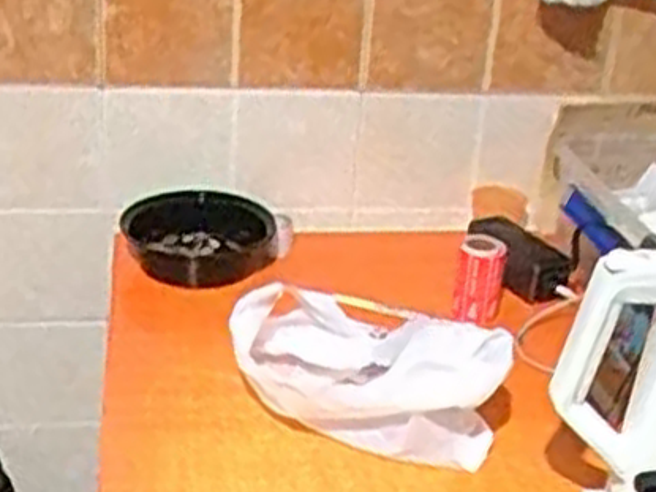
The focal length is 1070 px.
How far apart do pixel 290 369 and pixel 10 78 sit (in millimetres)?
482

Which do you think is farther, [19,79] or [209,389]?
[19,79]

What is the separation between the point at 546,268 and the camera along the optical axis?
1.251m

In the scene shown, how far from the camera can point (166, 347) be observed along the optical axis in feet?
3.581

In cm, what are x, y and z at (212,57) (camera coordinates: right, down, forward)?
(-13.5, -22.1, 124.8)

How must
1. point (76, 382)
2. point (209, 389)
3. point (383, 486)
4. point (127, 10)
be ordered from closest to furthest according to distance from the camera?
point (383, 486)
point (209, 389)
point (127, 10)
point (76, 382)

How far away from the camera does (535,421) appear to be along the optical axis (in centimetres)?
100.3

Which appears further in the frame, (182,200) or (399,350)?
(182,200)

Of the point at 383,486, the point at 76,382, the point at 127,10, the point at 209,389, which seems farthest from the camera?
the point at 76,382

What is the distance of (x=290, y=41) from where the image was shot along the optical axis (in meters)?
1.256

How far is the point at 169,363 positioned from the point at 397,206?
424mm

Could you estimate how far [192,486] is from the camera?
0.886 metres

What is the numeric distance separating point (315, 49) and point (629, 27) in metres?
0.386

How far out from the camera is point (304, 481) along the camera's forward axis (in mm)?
901

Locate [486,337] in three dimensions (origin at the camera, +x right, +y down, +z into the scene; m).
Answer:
(0.132, 0.076, 0.892)

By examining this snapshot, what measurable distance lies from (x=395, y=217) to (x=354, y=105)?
15.8cm

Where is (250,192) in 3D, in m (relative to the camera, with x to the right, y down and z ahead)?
(-0.094, -0.065, 1.295)

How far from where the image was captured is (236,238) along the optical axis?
1.273 meters

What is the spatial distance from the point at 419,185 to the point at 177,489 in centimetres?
61.5

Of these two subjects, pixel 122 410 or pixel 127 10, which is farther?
pixel 127 10

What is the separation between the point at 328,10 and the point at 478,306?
0.381 meters

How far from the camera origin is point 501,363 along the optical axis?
0.864 metres

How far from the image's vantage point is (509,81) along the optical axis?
139.0cm
